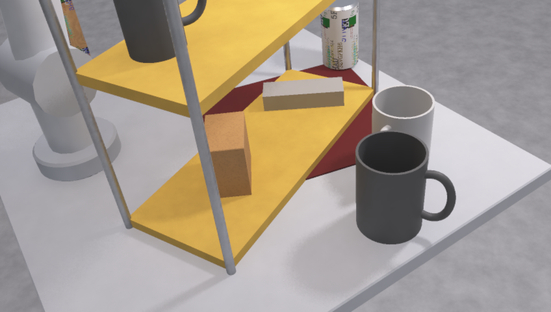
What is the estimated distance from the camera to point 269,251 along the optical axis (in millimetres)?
684

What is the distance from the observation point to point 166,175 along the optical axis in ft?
2.689

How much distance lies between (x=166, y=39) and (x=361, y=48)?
1.893 meters

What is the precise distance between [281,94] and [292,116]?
0.039 m

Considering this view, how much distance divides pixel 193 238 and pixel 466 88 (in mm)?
1631

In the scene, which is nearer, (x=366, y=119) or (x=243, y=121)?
(x=243, y=121)

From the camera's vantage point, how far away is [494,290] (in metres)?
1.356

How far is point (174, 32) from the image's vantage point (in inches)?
18.18

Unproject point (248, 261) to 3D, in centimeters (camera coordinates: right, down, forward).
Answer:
(-3.3, 13.0, 67.4)

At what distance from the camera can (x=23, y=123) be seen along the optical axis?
0.971 m

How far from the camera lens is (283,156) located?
31.64 inches

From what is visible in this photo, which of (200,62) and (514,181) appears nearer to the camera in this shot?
(200,62)

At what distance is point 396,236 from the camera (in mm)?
664

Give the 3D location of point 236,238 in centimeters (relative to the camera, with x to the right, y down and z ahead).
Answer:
(-4.8, 10.4, 68.6)

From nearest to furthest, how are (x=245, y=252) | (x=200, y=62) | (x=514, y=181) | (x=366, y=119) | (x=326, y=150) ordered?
1. (x=200, y=62)
2. (x=245, y=252)
3. (x=514, y=181)
4. (x=326, y=150)
5. (x=366, y=119)

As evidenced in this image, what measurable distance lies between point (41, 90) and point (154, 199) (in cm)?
20.7

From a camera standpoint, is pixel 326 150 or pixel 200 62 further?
pixel 326 150

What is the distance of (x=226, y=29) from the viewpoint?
0.640 metres

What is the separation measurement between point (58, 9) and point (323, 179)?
0.426 m

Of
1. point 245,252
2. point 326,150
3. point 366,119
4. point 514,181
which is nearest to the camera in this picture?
point 245,252

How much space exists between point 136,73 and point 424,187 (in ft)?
1.148

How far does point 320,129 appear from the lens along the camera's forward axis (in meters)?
0.849

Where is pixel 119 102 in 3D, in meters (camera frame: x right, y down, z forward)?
(-0.284, -0.097, 0.997)
